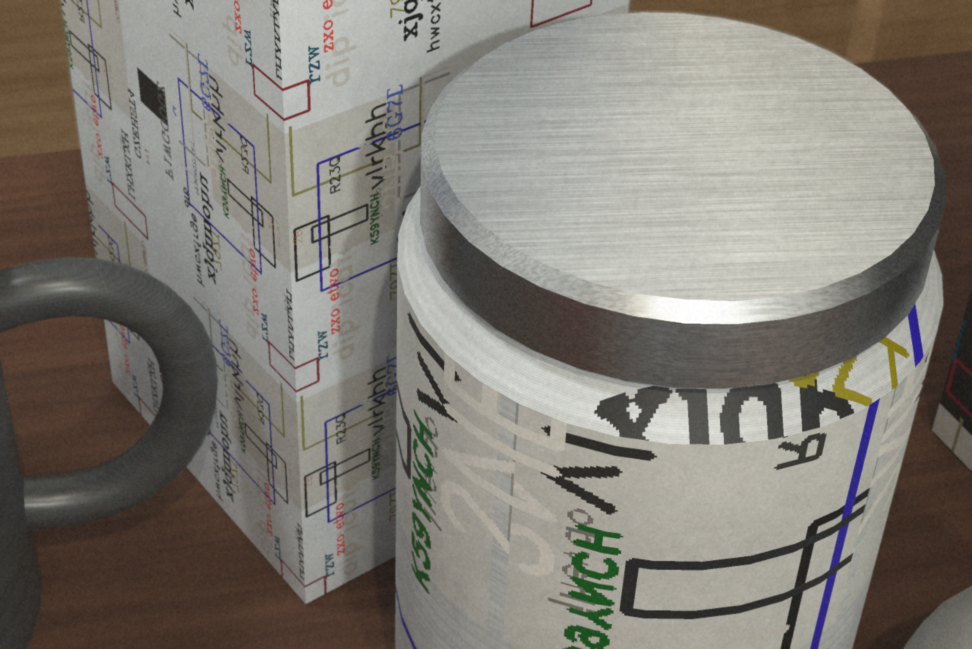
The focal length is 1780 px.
For the jar seen at (x=657, y=340) and the surface at (x=945, y=252), which is farther from the camera?
Answer: The surface at (x=945, y=252)
How far does the camera sit from the surface at (x=467, y=374) in cm? No need to be exact.
Answer: 24 cm
distance camera the surface at (x=726, y=633)
[cm] No need to be exact.
Answer: 26 cm
please estimate depth for the surface at (x=382, y=68)
[cm] No need to be exact.
Answer: 27 cm
Please compute the straight-line distance between the surface at (x=382, y=68) and the jar seen at (x=657, y=340). [cm] No need to be exact.
Answer: 7 cm
